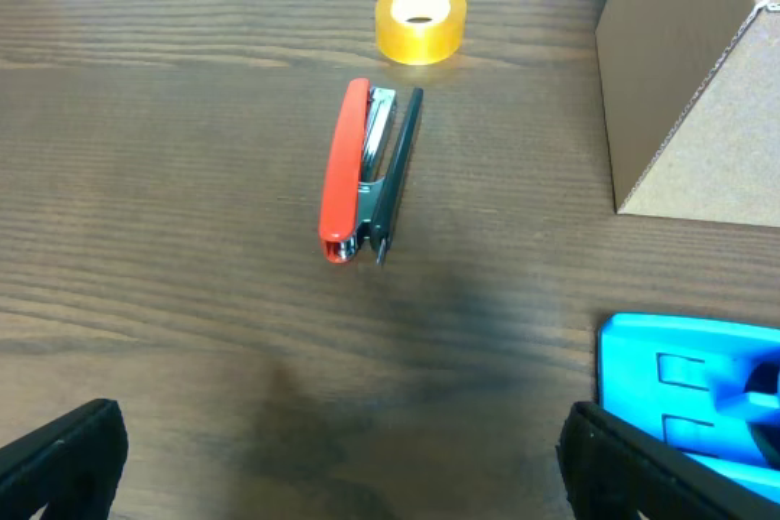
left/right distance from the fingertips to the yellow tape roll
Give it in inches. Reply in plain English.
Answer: Seen from the wrist camera, the yellow tape roll is offset from the fingertips by 2 inches right.
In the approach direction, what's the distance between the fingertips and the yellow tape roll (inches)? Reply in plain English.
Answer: In the pointing direction, the distance still to close between the jaws and the yellow tape roll is 8 inches.
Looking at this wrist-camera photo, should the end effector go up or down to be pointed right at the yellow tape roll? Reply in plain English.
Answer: To point straight at the yellow tape roll, the robot's hand shifts in its camera picture up.
